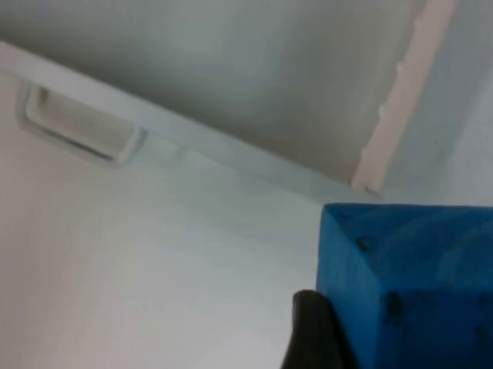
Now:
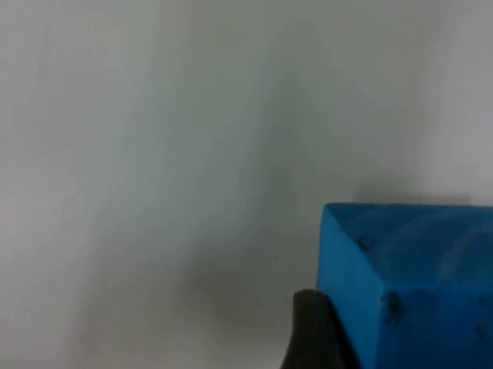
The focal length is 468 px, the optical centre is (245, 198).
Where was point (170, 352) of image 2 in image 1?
[120, 27]
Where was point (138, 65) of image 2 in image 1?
out of view
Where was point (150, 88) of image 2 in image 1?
out of view
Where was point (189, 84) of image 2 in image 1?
out of view
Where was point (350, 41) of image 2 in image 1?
out of view
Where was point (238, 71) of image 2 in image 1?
out of view
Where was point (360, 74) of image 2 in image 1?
out of view
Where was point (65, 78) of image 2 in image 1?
out of view
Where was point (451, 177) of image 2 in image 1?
out of view
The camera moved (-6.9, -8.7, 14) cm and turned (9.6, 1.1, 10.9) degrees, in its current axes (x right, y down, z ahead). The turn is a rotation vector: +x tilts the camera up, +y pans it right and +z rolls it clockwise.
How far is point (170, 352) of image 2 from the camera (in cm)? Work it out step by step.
In image 1: (120, 27)
Lens distortion: small
With the camera's turn undone = (120, 27) rotated by (-9.6, -1.1, -10.9) degrees = (94, 136)
Parallax in y = 136 − 352 = -216 px
Pixels from centre = 136 − 198 = -62 px
Depth = (focal length × move down − pixels from centre × move ahead) ÷ parallax = (468 × (-8.7) − (-62) × 14) ÷ (-216) = (-4071.6 − (-868)) ÷ (-216) = -3203.6 ÷ (-216) = 14.8 cm
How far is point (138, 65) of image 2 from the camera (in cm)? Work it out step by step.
In image 1: out of view, so can't triangulate
Depth by eye ≈ 16.6 cm
